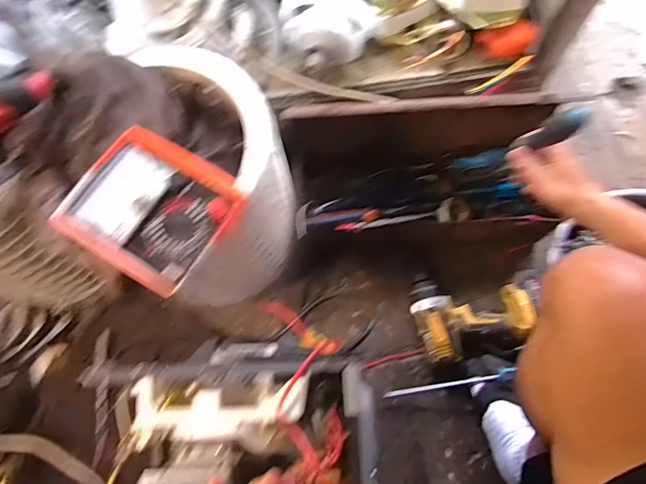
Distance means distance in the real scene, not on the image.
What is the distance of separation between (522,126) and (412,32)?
300 millimetres

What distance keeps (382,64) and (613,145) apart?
54.0 cm

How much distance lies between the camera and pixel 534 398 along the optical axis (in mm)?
472

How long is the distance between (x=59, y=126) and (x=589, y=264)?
576 millimetres

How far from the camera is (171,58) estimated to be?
0.56m

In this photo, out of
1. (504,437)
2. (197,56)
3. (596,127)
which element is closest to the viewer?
(197,56)

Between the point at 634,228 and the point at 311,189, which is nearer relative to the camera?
the point at 634,228

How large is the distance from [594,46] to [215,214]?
1.02 meters

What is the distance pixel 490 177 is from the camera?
76.1 centimetres

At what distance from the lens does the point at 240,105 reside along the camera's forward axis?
21.02 inches

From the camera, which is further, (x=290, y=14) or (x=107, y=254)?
(x=290, y=14)

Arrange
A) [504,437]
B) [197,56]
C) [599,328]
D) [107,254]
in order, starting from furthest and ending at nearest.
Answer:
[504,437]
[197,56]
[107,254]
[599,328]

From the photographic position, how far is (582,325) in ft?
1.29

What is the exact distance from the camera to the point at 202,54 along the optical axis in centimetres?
55.8

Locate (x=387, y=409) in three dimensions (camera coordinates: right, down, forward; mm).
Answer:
(113, 294, 761)

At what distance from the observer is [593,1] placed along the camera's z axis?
1.951 ft

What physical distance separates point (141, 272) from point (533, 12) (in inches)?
28.66

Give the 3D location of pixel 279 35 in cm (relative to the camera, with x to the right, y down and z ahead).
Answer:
(-7.3, -34.5, 72.7)

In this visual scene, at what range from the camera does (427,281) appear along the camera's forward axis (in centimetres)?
78.1

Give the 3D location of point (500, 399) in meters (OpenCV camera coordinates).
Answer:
(0.286, 0.253, 0.694)

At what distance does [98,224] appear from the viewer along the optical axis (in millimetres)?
459

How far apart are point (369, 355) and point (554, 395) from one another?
1.333 ft

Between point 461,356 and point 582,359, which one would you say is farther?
point 461,356
